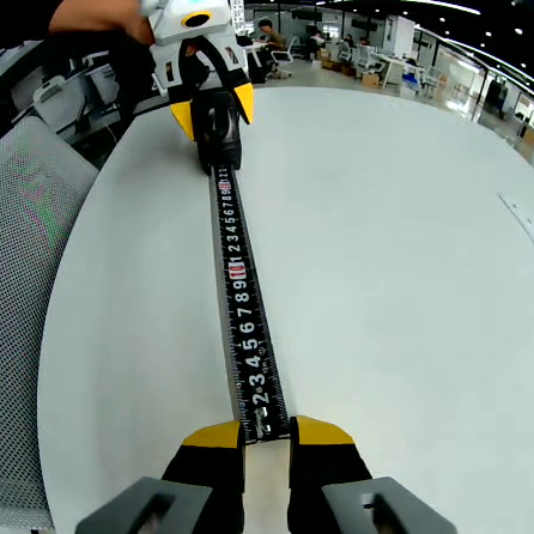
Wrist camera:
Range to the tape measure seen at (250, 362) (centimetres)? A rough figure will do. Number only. 13
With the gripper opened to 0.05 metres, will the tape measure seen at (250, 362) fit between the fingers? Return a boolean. True
